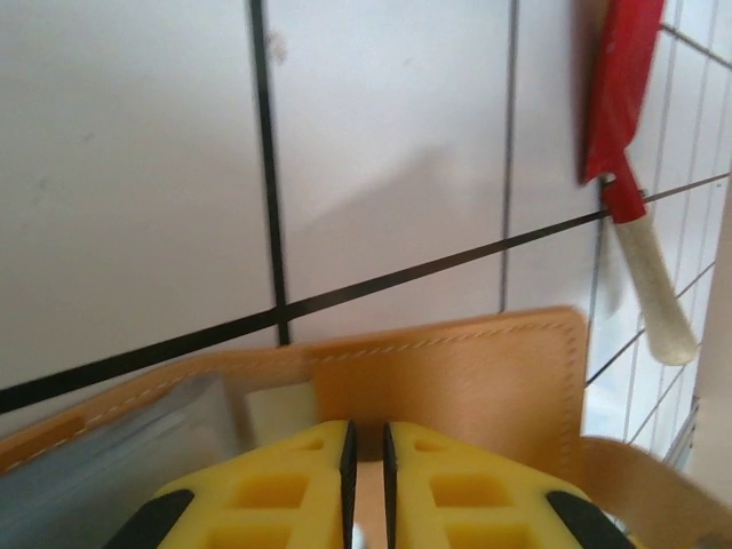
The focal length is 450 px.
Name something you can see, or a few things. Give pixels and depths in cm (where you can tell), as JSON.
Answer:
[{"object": "grey-blue panel", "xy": [114, 469], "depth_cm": 8.0}, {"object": "holder", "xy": [458, 378]}, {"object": "pale card", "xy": [280, 410], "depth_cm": 10.2}]

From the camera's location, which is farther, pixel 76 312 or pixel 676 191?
pixel 676 191

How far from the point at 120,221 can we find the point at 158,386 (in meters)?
0.032

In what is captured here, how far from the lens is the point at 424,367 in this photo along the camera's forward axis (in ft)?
0.302

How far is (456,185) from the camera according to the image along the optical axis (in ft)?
0.466

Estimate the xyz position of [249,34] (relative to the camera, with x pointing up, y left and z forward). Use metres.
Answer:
(0.047, 0.022, 0.087)

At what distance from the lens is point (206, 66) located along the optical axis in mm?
82

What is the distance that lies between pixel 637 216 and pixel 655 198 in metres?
0.108

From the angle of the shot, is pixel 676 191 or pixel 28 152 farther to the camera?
pixel 676 191

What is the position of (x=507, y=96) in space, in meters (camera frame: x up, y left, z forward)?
(0.062, -0.049, 0.154)

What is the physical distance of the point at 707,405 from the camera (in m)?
0.600

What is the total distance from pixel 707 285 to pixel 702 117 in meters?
0.235

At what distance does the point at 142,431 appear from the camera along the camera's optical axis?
0.083m

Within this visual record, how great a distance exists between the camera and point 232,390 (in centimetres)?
9.6

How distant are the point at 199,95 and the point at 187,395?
0.057m

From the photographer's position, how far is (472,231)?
153 mm

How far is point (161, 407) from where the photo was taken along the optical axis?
0.281ft

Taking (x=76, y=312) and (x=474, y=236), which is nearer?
(x=76, y=312)
